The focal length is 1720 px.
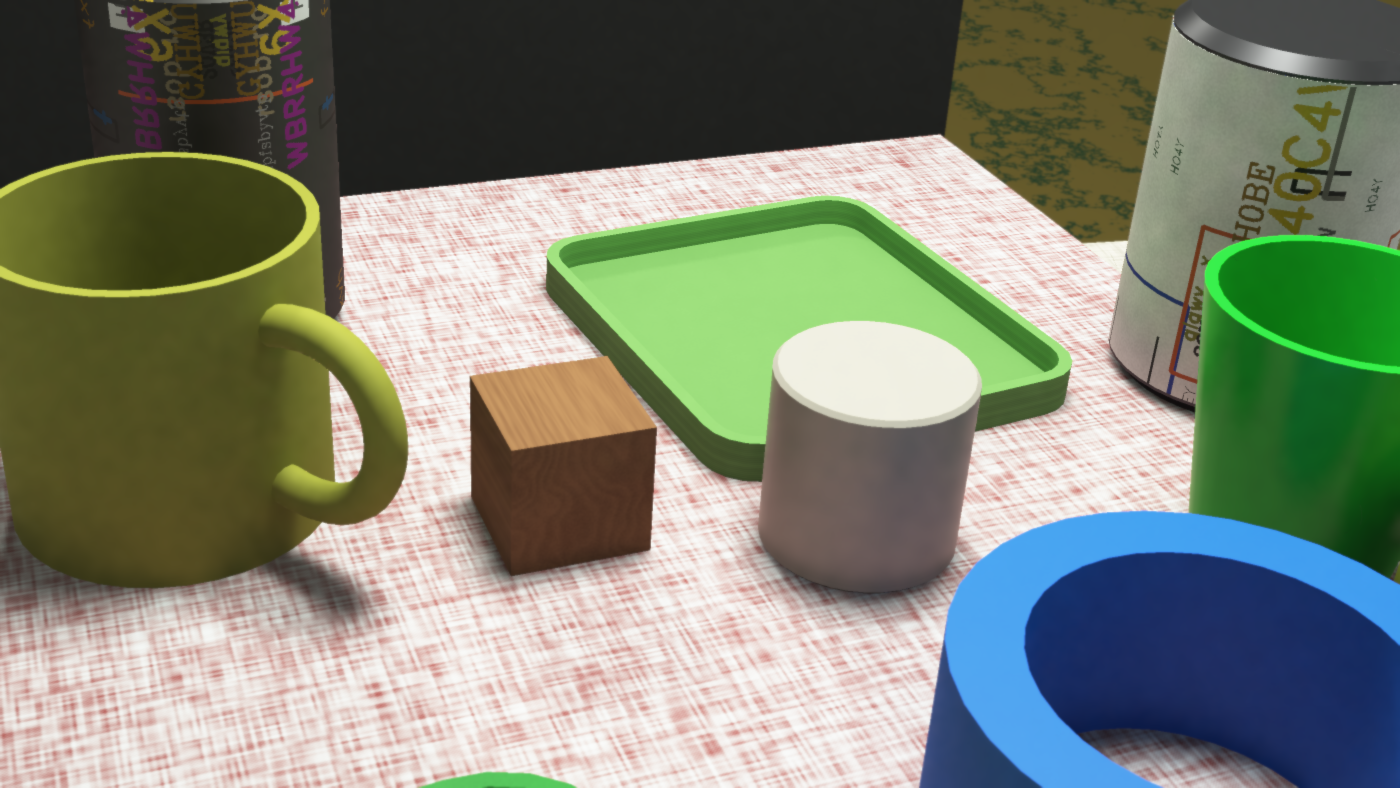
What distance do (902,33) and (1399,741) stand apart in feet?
1.871

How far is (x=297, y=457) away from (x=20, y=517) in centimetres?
6.7

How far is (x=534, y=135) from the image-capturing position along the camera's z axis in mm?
830

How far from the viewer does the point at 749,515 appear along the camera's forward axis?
444 millimetres

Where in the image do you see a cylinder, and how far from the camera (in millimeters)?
(867,455), 397 millimeters

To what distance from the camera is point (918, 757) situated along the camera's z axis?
0.369 meters

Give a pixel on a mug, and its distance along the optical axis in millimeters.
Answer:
(177, 377), 378 millimeters

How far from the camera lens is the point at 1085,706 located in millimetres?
375

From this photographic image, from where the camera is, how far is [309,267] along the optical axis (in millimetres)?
397

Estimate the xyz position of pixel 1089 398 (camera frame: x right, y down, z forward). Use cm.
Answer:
(11.5, 0.1, 50.7)

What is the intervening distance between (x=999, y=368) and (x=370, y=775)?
0.784 feet

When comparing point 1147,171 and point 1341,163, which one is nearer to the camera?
point 1341,163

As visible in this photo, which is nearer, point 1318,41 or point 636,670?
point 636,670

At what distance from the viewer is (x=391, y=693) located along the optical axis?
377mm

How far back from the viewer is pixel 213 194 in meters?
0.434

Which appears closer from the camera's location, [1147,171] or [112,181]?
[112,181]

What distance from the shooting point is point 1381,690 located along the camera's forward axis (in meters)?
0.340

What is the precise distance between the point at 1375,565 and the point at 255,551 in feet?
0.877

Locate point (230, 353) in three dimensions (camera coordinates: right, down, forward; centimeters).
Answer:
(-10.4, -0.9, 38.2)
